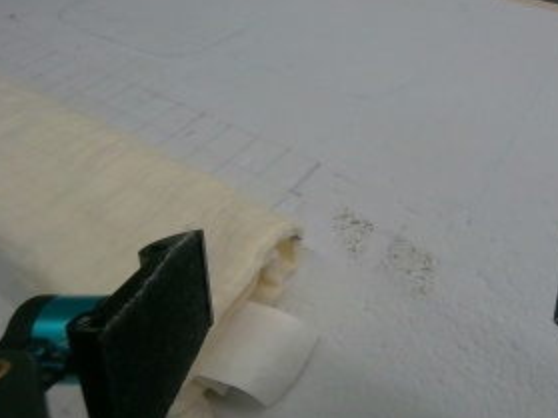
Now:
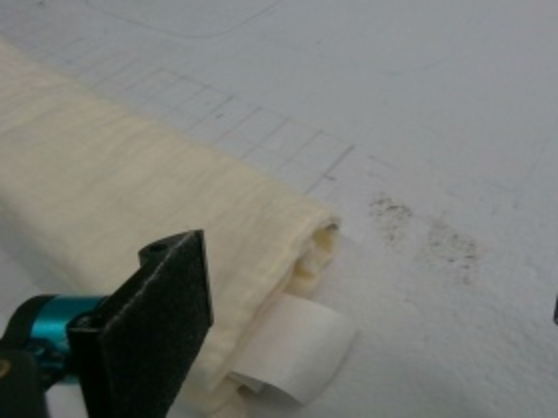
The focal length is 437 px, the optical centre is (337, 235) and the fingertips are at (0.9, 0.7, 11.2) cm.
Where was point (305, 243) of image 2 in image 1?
[268, 253]
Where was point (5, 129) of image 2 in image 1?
out of view
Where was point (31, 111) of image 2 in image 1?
[1, 123]
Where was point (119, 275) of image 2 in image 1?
[89, 283]
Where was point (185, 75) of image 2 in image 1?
[157, 91]
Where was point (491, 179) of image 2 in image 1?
[447, 196]
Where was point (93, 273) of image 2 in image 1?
[62, 282]
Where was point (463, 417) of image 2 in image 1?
[416, 416]
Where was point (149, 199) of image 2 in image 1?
[118, 210]
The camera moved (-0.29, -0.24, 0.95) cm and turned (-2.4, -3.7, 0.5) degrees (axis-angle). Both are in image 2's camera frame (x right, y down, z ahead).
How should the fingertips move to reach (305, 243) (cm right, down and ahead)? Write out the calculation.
In image 1: (268, 253)
Lens distortion: small
Corrected for the turn = (268, 253) rotated by (2.4, 3.7, -0.5) degrees = (297, 235)
Shift in x = 297 - 305 = -8 px, too small to triangulate
Depth: about 14.6 cm
Right of the camera = (x - centre x) * depth / focal length = (305 - 337) * 14.6 / 437 = -1.1 cm
Down from the camera = (y - centre y) * depth / focal length = (243 - 235) * 14.6 / 437 = 0.3 cm
From the fingertips = (right, down, depth) - fingertips = (-1.1, 0.3, 14.6) - (0.9, 0.7, 11.2) = (-2.0, -0.4, 3.4) cm
If I closed now, would that point be between the fingertips? no
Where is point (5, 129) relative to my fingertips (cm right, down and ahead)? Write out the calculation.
In image 1: out of view, so can't triangulate
Depth: about 18.7 cm
Right of the camera: about -14.4 cm
Down from the camera: about -4.6 cm
From the fingertips = (right, down, depth) - fingertips = (-14.4, -4.6, 18.7) - (0.9, 0.7, 11.2) = (-15.3, -5.3, 7.5) cm
If I closed now, would that point be between the fingertips? no
